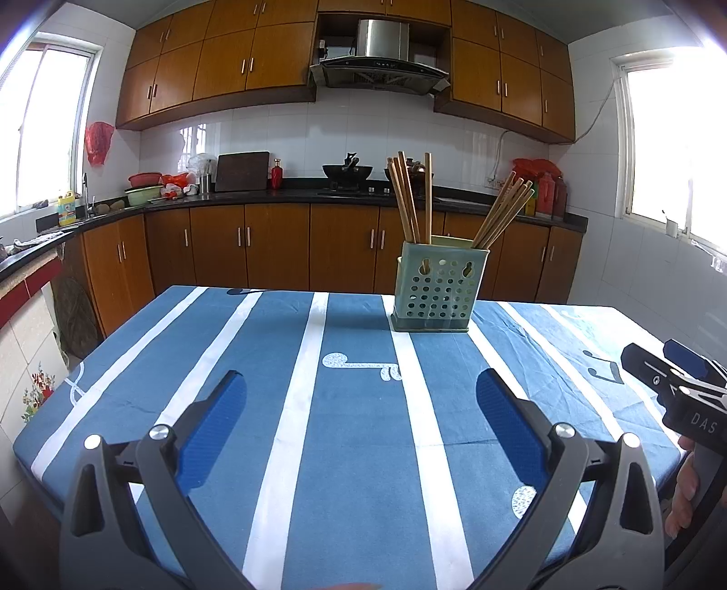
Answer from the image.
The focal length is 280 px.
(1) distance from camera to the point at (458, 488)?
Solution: Approximately 18.8 cm.
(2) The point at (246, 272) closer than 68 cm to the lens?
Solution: No.
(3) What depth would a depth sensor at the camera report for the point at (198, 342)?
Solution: Approximately 35.5 cm.
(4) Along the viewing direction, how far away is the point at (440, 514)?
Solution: Approximately 16.5 cm.
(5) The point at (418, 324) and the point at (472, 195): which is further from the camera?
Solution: The point at (472, 195).
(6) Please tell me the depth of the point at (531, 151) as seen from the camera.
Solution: Approximately 186.5 cm.
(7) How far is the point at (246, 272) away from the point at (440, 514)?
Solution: Approximately 164.3 cm.
